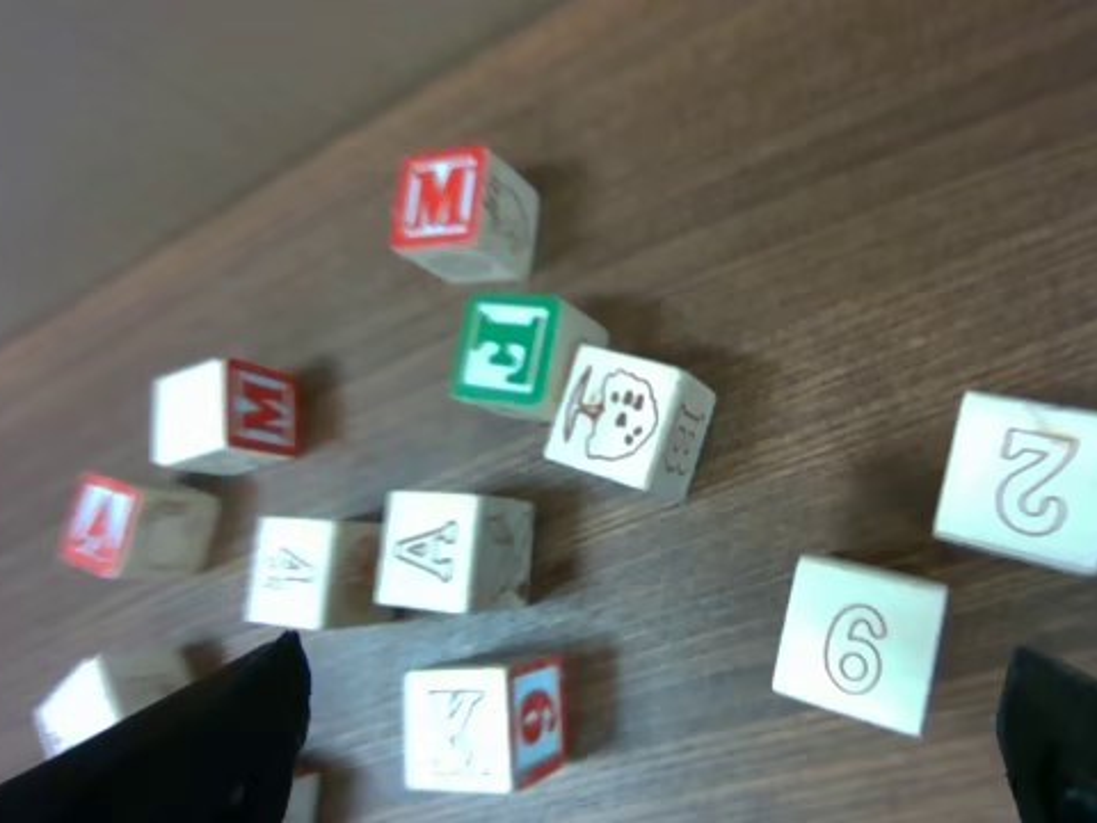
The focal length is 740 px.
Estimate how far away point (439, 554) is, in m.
0.195
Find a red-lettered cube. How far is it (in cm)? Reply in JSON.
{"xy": [227, 403], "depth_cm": 23.6}
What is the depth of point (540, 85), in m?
0.251
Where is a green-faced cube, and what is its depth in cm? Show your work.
Location: (526, 332)
Endpoints: (516, 414), (543, 296)
Size in the image = sqrt((543 - 516)**2 + (414 - 296)**2) = 121 px
Real size ~ 3.2 cm
Distance from the camera = focal length * real size / size in the image = 740 * 3.2 / 121 = 19.6 cm
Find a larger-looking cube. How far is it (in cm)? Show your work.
Location: (485, 709)
Endpoints: (405, 731), (564, 722)
Size in the image = sqrt((564 - 405)**2 + (731 - 722)**2) = 159 px
Real size ~ 4.1 cm
Distance from the camera = focal length * real size / size in the image = 740 * 4.1 / 159 = 19.1 cm
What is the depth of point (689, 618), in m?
0.196
